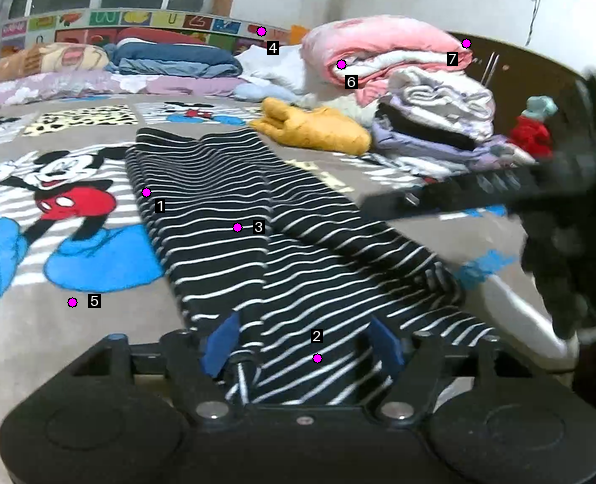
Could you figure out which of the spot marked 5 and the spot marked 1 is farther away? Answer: the spot marked 1
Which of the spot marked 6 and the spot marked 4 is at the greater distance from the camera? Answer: the spot marked 4
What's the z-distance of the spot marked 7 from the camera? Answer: 1.046 metres
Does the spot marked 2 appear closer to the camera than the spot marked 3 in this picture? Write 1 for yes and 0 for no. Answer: 1
